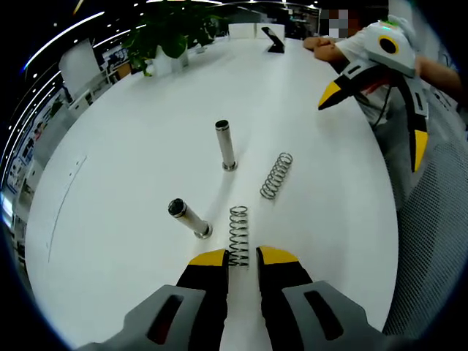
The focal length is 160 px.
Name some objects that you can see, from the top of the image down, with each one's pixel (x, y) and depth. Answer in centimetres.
1. metal spring: [272, 184]; 15.6 cm
2. metal spring: [238, 223]; 13.8 cm

